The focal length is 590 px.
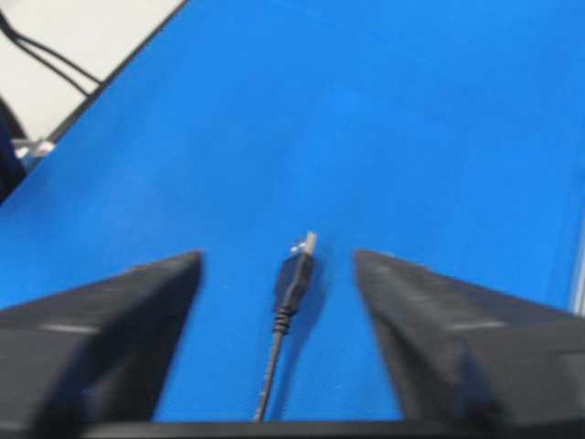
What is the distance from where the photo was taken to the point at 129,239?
10.53 inches

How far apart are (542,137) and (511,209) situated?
0.06 meters

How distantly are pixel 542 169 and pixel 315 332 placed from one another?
6.22 inches

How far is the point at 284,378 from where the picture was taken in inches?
9.36

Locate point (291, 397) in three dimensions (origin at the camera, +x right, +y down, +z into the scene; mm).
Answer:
(1, 67, 233)

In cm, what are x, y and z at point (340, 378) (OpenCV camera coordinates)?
(2.1, 6.1, 24.0)

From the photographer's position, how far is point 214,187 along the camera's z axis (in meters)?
0.29

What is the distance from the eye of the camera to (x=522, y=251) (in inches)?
11.18

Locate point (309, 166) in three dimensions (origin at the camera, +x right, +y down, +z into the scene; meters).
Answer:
(0.010, -0.031, 0.300)

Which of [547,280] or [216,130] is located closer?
[547,280]

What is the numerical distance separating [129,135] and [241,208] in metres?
0.07

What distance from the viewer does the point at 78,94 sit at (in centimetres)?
31.8

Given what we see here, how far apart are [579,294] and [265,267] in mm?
141

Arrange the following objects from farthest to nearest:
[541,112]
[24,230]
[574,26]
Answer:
1. [574,26]
2. [541,112]
3. [24,230]

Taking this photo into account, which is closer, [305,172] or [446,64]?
[305,172]

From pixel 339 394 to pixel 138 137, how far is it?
0.16 meters

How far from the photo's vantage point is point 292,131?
0.31 meters

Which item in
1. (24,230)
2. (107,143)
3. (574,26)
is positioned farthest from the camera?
(574,26)

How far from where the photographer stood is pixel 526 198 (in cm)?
30.2

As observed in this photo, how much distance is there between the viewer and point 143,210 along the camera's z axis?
10.89 inches

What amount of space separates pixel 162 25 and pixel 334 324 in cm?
21.0

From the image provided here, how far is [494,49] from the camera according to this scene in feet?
1.20

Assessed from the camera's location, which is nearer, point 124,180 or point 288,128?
point 124,180
